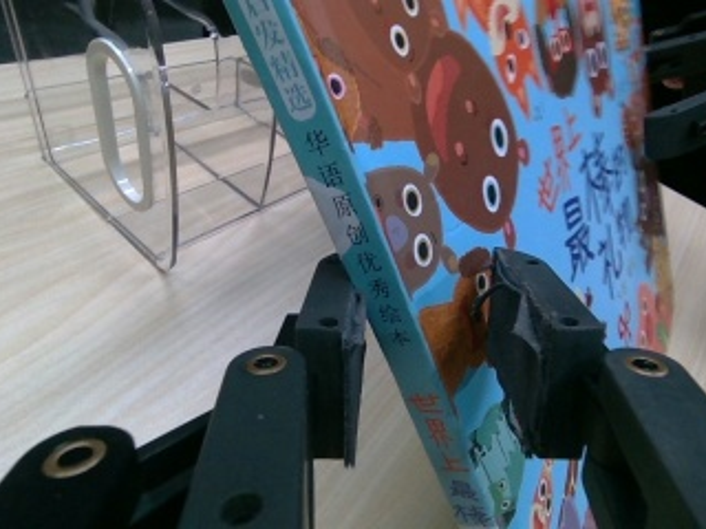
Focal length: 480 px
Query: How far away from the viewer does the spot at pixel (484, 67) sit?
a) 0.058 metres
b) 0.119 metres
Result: b
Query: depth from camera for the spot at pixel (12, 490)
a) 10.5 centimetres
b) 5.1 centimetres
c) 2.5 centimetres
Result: b
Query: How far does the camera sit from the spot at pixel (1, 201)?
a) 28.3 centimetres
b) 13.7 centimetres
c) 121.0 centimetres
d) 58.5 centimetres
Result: a
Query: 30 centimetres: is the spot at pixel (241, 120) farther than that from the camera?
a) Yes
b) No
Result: a
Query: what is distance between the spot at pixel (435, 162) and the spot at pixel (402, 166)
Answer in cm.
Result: 1.1 centimetres.
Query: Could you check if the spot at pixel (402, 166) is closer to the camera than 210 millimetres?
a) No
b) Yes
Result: b
